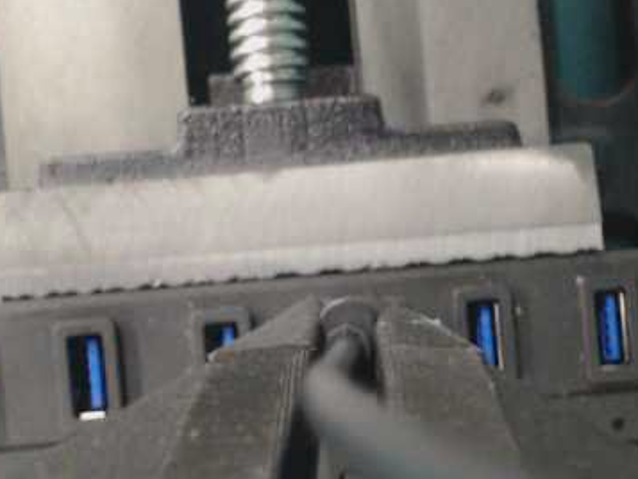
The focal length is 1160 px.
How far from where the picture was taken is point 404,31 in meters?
0.200

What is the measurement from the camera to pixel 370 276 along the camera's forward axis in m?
0.180

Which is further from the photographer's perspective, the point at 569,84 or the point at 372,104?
the point at 569,84

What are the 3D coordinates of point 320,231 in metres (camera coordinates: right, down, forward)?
(0.000, -0.001, 0.180)

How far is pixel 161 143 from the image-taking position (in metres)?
0.191

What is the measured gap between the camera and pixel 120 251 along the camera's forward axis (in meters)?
0.179

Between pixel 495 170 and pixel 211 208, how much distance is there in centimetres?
4.5

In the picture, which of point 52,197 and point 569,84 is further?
point 569,84

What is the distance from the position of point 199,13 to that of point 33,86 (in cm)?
3.0

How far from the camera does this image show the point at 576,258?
178 millimetres

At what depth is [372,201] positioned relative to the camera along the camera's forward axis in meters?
0.181

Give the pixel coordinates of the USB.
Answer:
[345,322]

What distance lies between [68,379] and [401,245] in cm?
5.5

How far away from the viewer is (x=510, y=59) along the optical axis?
200mm

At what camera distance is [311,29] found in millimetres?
210

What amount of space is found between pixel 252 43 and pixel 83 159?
33mm

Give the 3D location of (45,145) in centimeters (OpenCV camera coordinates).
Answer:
(-4.5, -1.5, 19.3)
